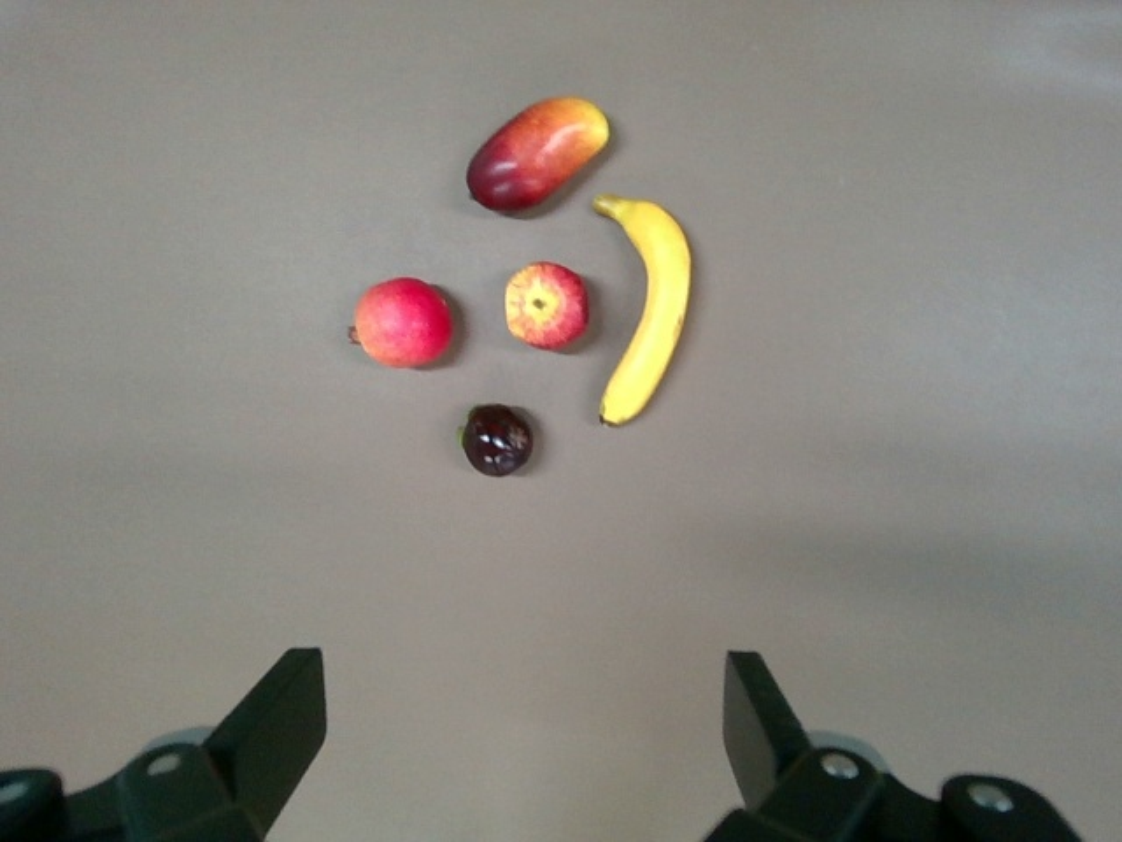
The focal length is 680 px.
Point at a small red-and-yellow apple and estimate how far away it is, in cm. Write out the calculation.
Location: (547, 297)
Endpoints: (546, 262), (546, 348)
Span in pixels = 348 − 262 = 86 px
True span ≈ 6.7 cm
Distance from the camera = focal length × true span ÷ span in pixels = 680 × 6.7 ÷ 86 = 53.0 cm
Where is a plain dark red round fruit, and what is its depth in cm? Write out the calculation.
Location: (497, 437)
Endpoints: (497, 404), (497, 476)
Span in pixels = 476 − 404 = 72 px
True span ≈ 6.0 cm
Distance from the camera = focal length × true span ÷ span in pixels = 680 × 6.0 ÷ 72 = 56.7 cm
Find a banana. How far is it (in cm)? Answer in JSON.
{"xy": [653, 228], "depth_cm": 54.1}
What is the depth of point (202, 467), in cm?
65.5
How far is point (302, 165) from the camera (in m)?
0.614
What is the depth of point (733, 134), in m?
0.560
